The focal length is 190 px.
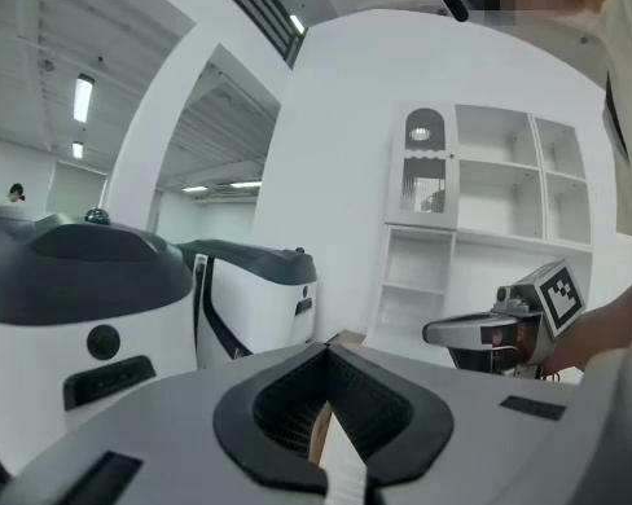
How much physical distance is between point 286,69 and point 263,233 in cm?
166.2

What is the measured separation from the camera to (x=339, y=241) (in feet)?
3.80

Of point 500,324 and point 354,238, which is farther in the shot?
point 354,238

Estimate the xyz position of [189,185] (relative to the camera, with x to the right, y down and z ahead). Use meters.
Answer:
(-3.533, -1.830, 4.775)

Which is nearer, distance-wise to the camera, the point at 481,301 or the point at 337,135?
the point at 481,301

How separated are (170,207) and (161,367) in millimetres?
6790

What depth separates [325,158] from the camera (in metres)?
1.26

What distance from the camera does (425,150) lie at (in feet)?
2.42

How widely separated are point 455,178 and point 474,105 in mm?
437

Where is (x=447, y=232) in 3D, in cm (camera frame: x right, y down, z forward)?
(53.2, -7.9, 69.4)

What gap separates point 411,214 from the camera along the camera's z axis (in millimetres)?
754

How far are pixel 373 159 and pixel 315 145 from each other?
0.47 meters

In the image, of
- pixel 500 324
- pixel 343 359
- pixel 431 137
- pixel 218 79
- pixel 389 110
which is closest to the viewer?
pixel 343 359

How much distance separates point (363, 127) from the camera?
1142mm

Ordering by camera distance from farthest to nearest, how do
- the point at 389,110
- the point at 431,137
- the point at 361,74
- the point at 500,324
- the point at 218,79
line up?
the point at 218,79 > the point at 361,74 > the point at 389,110 > the point at 431,137 > the point at 500,324

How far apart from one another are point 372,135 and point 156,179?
1.29m

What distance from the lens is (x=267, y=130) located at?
7.670ft

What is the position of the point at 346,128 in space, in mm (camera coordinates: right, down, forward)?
(205, -858, 1199)

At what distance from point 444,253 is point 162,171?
612.2 centimetres

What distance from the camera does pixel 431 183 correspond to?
72.1cm

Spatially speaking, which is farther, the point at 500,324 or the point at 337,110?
the point at 337,110

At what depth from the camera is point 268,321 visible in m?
0.67

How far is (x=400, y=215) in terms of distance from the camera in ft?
2.54
